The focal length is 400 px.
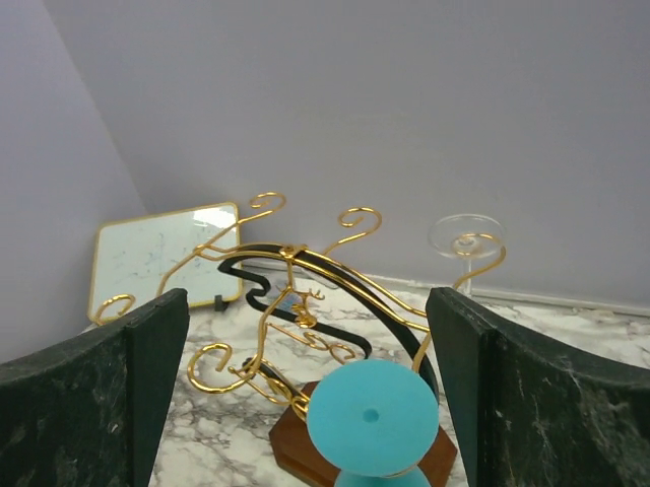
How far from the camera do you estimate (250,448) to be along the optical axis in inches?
20.08

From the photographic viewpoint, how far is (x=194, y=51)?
2.170 ft

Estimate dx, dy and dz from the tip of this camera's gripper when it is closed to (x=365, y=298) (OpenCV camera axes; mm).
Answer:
(37, 23, 164)

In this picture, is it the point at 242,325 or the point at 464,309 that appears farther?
the point at 242,325

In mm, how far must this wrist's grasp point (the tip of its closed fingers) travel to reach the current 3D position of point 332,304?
578

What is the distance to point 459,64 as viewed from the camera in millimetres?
521

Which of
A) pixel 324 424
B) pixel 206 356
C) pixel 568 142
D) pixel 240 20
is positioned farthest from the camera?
pixel 206 356

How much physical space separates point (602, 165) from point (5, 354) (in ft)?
3.232

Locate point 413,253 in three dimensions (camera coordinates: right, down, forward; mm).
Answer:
(157, 14, 722)

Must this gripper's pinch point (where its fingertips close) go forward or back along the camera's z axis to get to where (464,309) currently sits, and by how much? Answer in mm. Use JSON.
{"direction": "back", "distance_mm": 34}

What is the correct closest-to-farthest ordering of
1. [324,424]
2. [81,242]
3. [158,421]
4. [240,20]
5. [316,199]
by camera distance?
[158,421], [324,424], [240,20], [316,199], [81,242]

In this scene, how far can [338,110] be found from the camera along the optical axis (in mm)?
623

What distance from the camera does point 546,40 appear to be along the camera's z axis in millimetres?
470

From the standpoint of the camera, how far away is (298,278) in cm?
80.8

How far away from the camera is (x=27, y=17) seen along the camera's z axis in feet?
2.262

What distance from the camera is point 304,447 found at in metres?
0.483

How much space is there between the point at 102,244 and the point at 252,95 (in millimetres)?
444

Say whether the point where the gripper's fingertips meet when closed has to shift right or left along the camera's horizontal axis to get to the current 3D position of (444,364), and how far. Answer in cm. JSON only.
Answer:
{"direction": "right", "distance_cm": 4.5}

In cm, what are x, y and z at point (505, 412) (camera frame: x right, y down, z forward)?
(4.0, 3.7, 8.8)

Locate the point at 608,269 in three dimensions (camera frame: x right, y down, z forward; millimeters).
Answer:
(426, 36, 598)

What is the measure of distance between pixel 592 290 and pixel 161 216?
80.1cm

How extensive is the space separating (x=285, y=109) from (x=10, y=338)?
0.625 m

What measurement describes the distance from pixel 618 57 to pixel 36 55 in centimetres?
89.5

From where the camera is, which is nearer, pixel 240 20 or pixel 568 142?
pixel 568 142

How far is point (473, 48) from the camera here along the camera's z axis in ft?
1.655

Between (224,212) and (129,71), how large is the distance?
31.2 centimetres

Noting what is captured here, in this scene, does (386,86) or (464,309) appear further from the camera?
(386,86)
